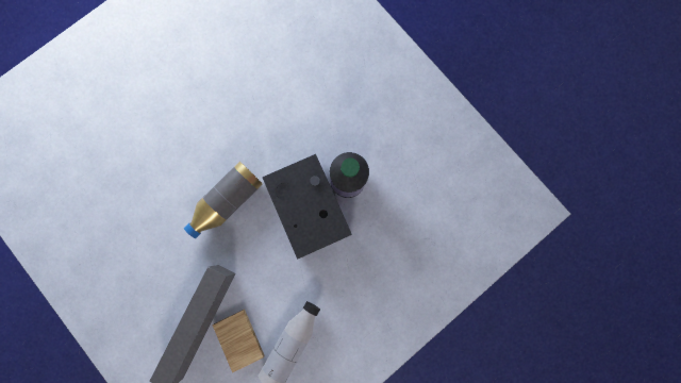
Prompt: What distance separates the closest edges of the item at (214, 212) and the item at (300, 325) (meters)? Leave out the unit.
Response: 0.214

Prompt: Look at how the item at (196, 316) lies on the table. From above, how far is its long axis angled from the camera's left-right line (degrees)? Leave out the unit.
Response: 65

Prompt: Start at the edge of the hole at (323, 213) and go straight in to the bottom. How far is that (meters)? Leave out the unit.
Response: 0.019

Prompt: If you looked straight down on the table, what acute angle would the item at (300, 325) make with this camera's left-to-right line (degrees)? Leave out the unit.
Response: 60

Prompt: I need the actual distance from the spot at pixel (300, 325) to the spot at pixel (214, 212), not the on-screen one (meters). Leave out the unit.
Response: 0.256

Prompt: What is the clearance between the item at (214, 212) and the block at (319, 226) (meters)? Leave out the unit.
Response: 0.006

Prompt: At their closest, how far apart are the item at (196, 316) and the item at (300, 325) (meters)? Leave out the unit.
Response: 0.124

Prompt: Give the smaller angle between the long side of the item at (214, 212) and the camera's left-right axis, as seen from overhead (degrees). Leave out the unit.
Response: 46

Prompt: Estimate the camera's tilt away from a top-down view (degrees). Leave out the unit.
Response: 8

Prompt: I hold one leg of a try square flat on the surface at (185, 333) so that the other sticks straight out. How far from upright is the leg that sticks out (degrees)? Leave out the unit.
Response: 0

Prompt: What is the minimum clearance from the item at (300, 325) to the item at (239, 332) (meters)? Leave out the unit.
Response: 0.009

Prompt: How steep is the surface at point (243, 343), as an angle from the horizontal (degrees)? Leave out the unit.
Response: 0

